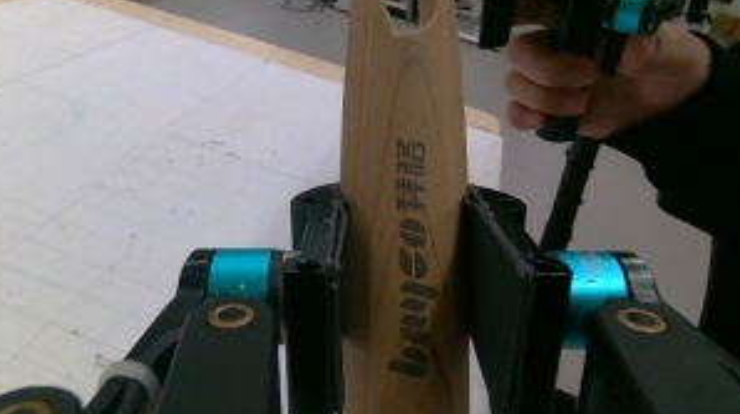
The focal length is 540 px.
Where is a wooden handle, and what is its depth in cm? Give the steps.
Position in the image: (403, 231)
Endpoints: (348, 205), (458, 205)
Size in pixels = 458 - 348 = 110 px
True size: about 1.7 cm
Distance = focal length * true size / size in pixels = 540 * 1.7 / 110 = 8.3 cm
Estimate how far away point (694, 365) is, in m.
0.060
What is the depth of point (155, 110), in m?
0.409
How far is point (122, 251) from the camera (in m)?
0.277
